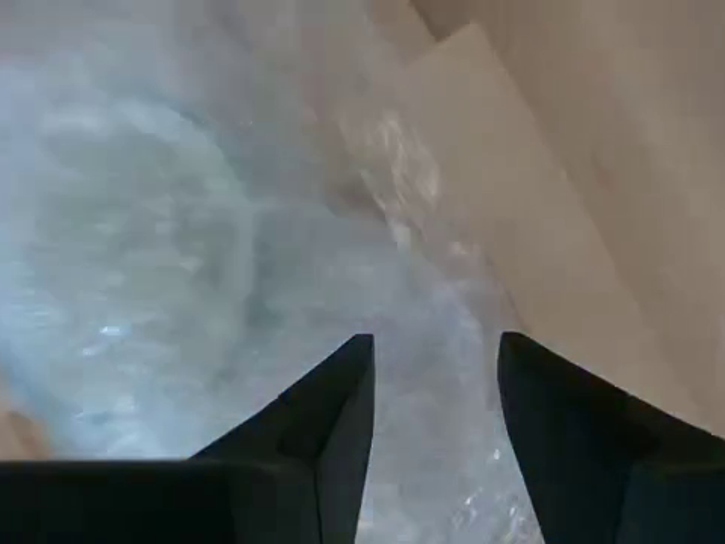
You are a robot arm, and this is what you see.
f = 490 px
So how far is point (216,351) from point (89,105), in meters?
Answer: It's about 0.135 m.
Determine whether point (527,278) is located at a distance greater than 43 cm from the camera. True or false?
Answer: false
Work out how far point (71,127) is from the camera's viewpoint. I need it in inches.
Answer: About 9.9 in.
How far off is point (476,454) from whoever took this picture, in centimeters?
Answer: About 21.0 cm.
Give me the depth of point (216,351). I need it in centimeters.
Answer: The depth is 23.7 cm.
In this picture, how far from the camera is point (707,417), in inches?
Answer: Around 7.4 in.
